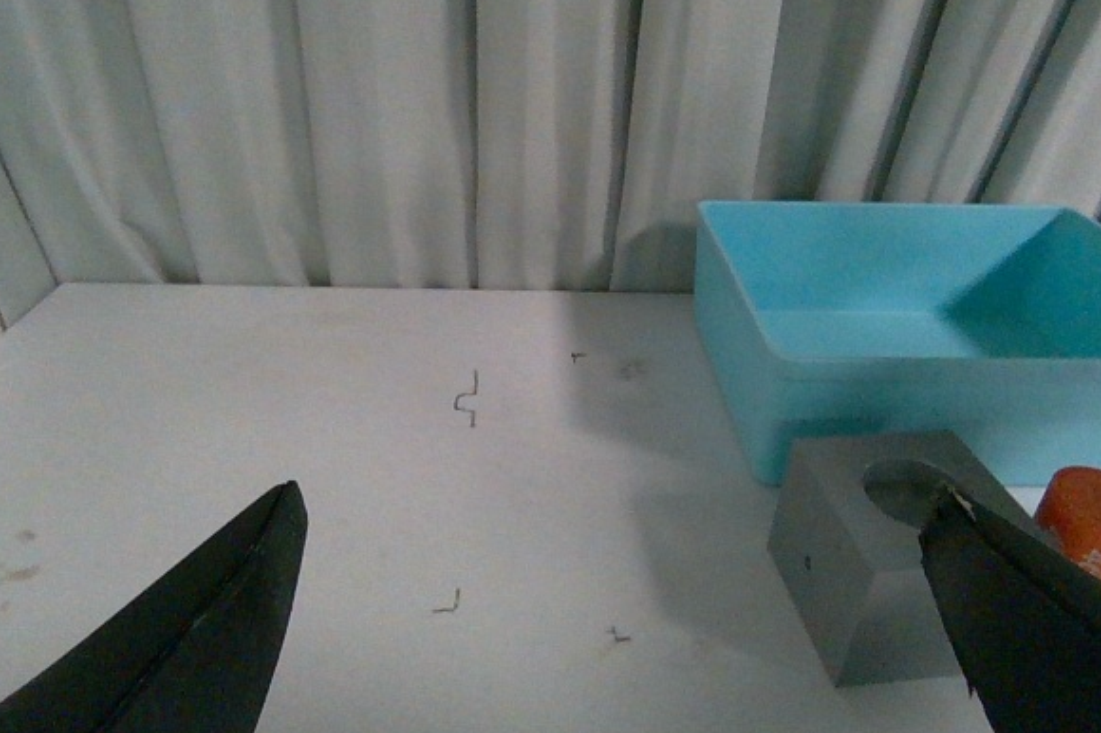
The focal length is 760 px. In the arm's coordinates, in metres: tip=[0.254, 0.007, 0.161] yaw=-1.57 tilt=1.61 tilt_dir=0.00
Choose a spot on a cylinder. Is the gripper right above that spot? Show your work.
Cylinder: pixel (1088, 523)
Where the gripper would land: below the image
Gap right in the image ≈ 0.259 m
Gap up in the image ≈ 0.185 m
Image right, in the arm's axes = (cos(yaw), sin(yaw)) = (cos(-1.57), sin(-1.57)) = (0.001, -1.000)
Image up, in the arm's axes = (-sin(yaw), cos(yaw)) = (1.000, 0.001)
Move = gap right * image right + gap up * image up = 0.259 * (0.001, -1.000) + 0.185 * (1.000, 0.001) = (0.185, -0.259) m
Target = tip + move = (0.254, 0.007) + (0.185, -0.259) = (0.439, -0.252) m
Distance to move = sqrt(0.185^2 + (-0.259)^2) = 0.318 m
Lined up (within 0.02 m)? 0.318 >= 0.02, so no
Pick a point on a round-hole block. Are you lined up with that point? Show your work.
Round-hole block: pixel (883, 580)
Where the gripper would land: below the image
Gap right in the image ≈ 0.148 m
Gap up in the image ≈ 0.151 m
Image right, in the arm's axes = (cos(yaw), sin(yaw)) = (cos(-1.57), sin(-1.57)) = (0.001, -1.000)
Image up, in the arm's axes = (-sin(yaw), cos(yaw)) = (1.000, 0.001)
Move = gap right * image right + gap up * image up = 0.148 * (0.001, -1.000) + 0.151 * (1.000, 0.001) = (0.151, -0.148) m
Target = tip + move = (0.254, 0.007) + (0.151, -0.148) = (0.405, -0.141) m
Distance to move = sqrt(0.151^2 + (-0.148)^2) = 0.211 m
Lined up (within 0.02 m)? 0.211 >= 0.02, so no
